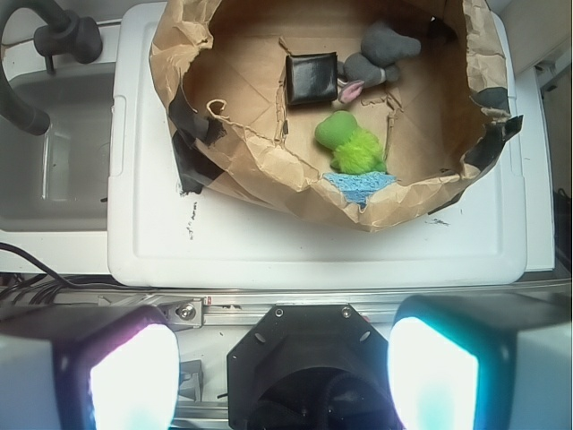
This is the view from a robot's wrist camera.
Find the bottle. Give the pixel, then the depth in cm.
not in view
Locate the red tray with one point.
not in frame
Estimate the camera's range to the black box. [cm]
26.8
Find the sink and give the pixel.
(50, 152)
